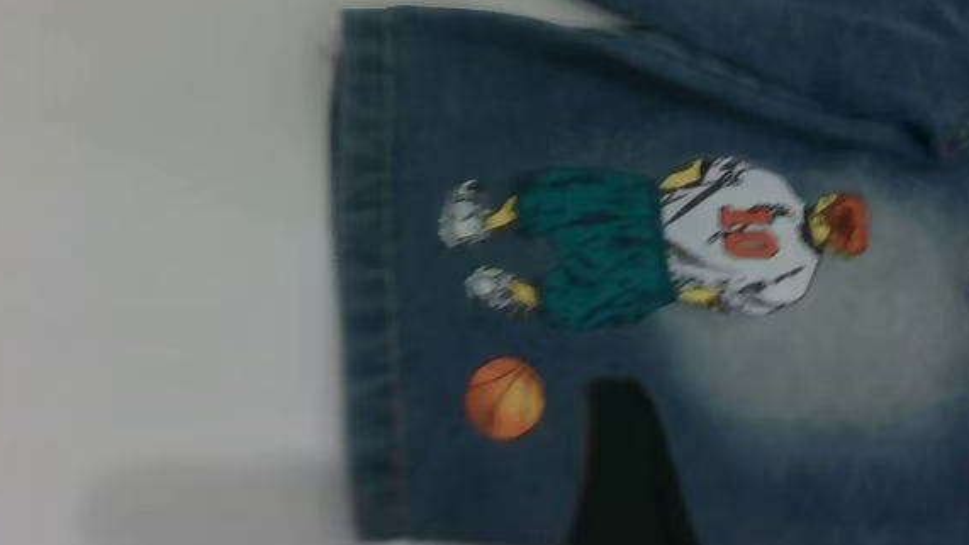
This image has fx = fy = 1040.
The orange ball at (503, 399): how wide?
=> 1.1in.
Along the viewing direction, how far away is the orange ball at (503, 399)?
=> 14.3in.
